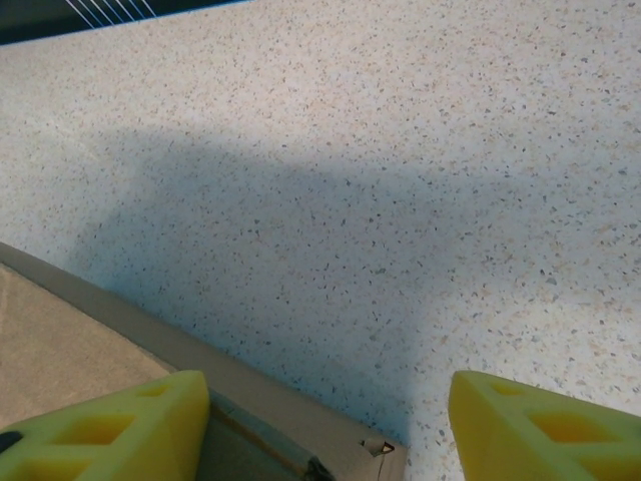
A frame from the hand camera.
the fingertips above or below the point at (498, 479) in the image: above
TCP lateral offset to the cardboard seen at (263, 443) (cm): 1.3 to the left
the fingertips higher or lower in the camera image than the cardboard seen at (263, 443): higher
